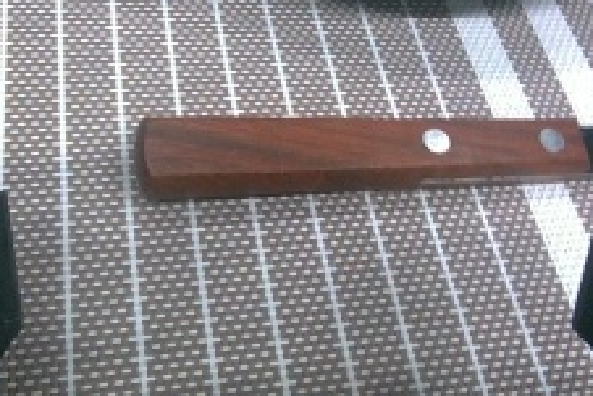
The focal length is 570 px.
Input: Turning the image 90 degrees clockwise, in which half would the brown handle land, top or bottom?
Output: Top
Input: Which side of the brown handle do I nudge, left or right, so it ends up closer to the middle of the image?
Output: Left
